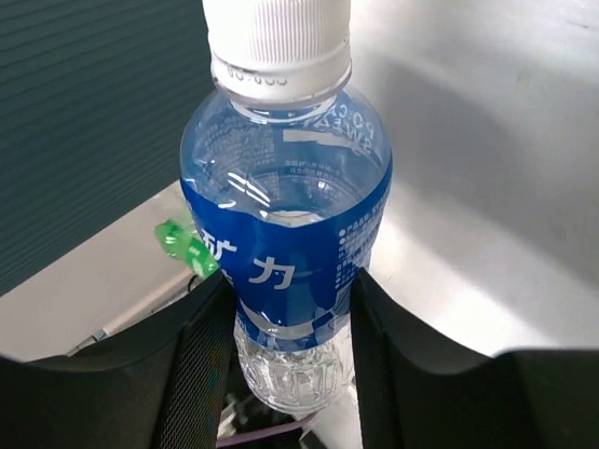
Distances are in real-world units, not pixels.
distance from the point at x=157, y=128 to the point at x=530, y=243 ... 19 cm
distance from the point at x=391, y=67 to the point at x=255, y=332 ... 11 cm
distance from the point at x=206, y=402 to the point at x=470, y=226 ... 13 cm
camera range to the point at x=206, y=402 ... 10 cm
camera depth of the point at x=470, y=226 ... 18 cm
larger camera distance the point at x=255, y=332 or the point at x=157, y=128 ... The point at x=157, y=128
